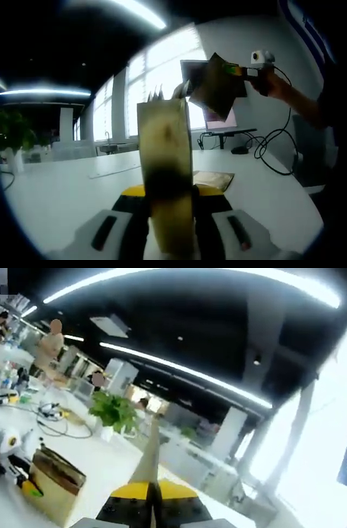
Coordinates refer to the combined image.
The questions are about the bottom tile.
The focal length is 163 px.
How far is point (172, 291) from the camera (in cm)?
213.6
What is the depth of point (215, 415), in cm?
543.0
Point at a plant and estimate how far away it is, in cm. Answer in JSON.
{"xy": [111, 411], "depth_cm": 99.1}
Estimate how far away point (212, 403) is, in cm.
546.9
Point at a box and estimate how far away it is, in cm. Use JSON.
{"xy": [58, 486], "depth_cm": 25.7}
